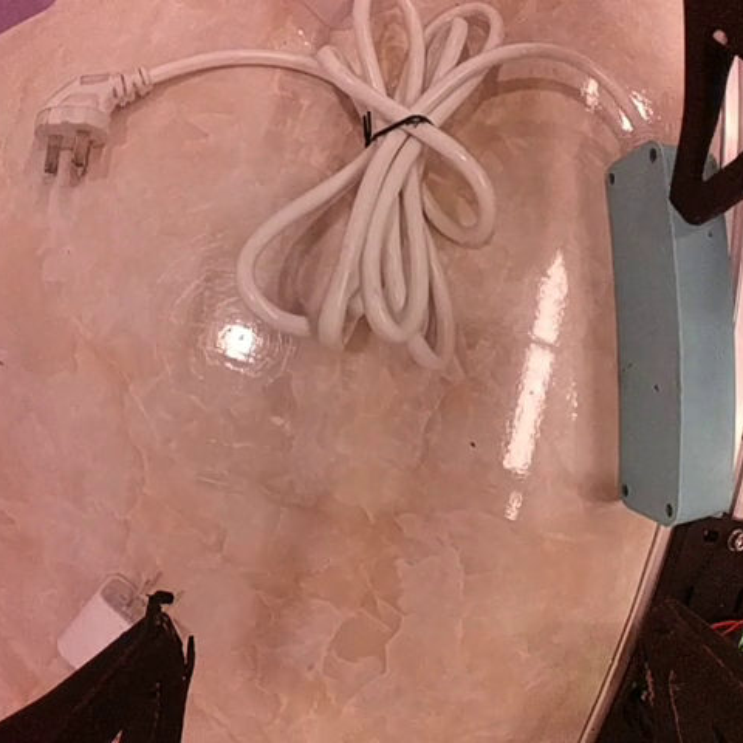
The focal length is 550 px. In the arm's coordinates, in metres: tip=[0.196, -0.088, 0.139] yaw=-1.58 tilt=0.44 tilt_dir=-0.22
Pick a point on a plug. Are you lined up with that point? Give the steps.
Plug: pixel (75, 116)
Going straight down, the gripper lands at: (378, 485)
Error right in the picture ~ -0.134 m
Error up in the picture ~ 0.166 m
Picture right, in the arm's axes = (cos(yaw), sin(yaw)) = (cos(-1.58), sin(-1.58)) = (-0.009, -1.000)
Picture up, in the arm's axes = (-sin(yaw), cos(yaw)) = (1.000, -0.009)
Move = error right * picture right + error up * picture up = -0.134 * (-0.009, -1.000) + 0.166 * (1.000, -0.009) = (0.167, 0.133) m
New position = tip + move = (0.196, -0.088) + (0.167, 0.133) = (0.363, 0.045) m
Distance to move = sqrt(0.167**2 + 0.133**2) = 0.213 m
Lined up (within 0.02 m)? 0.213 >= 0.02, so no
